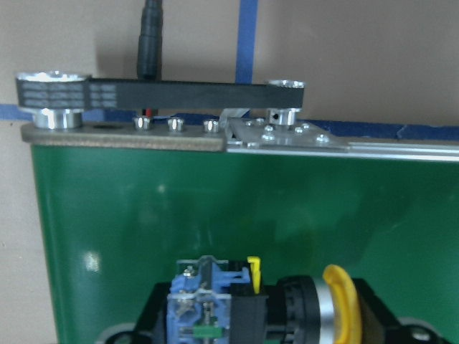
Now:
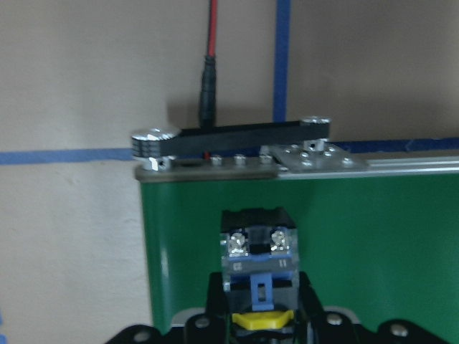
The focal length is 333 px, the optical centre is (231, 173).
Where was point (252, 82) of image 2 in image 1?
[211, 32]
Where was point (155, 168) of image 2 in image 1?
[52, 126]
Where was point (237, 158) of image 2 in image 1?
[171, 121]
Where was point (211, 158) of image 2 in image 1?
[136, 119]
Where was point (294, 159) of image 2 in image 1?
[255, 133]
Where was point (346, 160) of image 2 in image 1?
[320, 136]
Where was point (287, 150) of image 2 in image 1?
[249, 123]
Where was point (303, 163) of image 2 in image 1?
[263, 136]
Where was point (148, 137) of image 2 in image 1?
[39, 77]
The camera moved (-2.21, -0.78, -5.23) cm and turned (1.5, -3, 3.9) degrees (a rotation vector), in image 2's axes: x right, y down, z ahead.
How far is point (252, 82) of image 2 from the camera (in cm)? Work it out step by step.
In image 1: (211, 32)
Lens distortion: small
With the camera's turn undone = (211, 32) rotated by (-1.5, 3, -3.9) degrees = (219, 44)
Parallax in y = 44 − 82 = -38 px
Pixels from centre = 44 − 173 = -129 px
Depth = (focal length × move down − pixels from centre × move ahead) ÷ parallax = (333 × (-0.78) − (-129) × (-5.23)) ÷ (-38) = (-259.74 − 674.67) ÷ (-38) = -934.41 ÷ (-38) = 24.6 cm
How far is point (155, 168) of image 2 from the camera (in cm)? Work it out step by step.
In image 1: (52, 126)
Lens distortion: small
With the camera's turn undone = (52, 126) rotated by (-1.5, 3, -3.9) degrees = (72, 147)
Parallax in x = 72 − 155 = -83 px
Pixels from centre = 72 − 231 = -159 px
Depth = (focal length × move right − pixels from centre × move ahead) ÷ parallax = (333 × (-2.21) − (-159) × (-5.23)) ÷ (-83) = (-735.93 − 831.57) ÷ (-83) = -1567.5 ÷ (-83) = 18.9 cm
